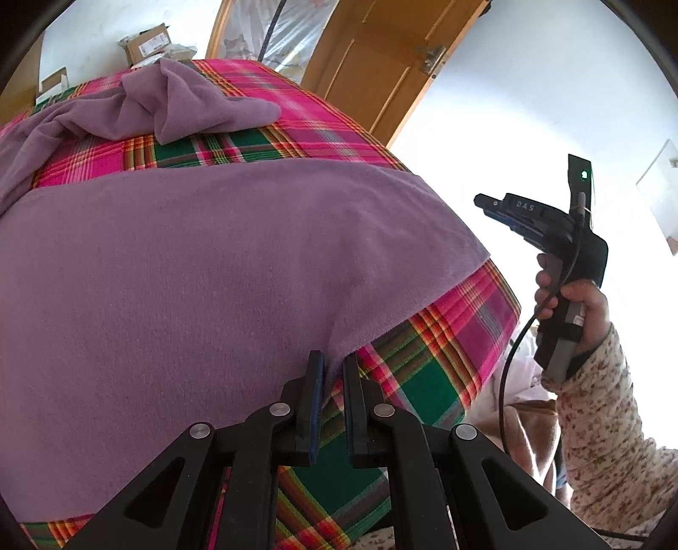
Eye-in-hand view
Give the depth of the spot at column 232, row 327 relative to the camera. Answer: 118 millimetres
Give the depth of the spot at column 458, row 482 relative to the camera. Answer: 52 millimetres
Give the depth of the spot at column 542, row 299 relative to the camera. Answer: 197 millimetres
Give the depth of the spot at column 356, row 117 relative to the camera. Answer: 1282 millimetres
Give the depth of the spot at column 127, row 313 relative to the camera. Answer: 99 millimetres
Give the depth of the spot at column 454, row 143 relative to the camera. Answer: 1139 millimetres
